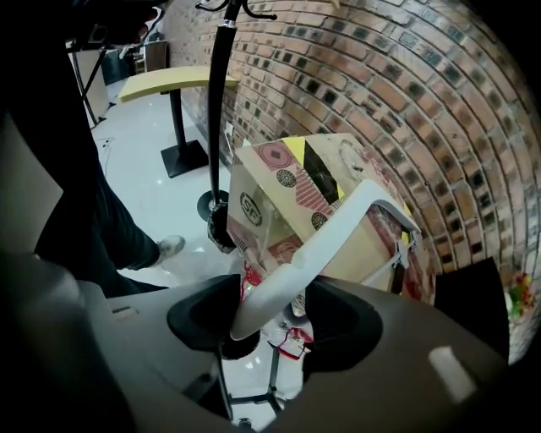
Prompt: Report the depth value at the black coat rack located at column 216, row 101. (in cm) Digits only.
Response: 31.0

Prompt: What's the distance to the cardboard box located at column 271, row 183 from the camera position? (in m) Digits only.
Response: 0.129

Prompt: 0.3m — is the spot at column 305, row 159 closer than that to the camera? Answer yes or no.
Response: yes

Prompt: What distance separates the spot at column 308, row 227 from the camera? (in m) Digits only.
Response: 0.122

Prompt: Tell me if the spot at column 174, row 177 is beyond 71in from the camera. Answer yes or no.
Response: no

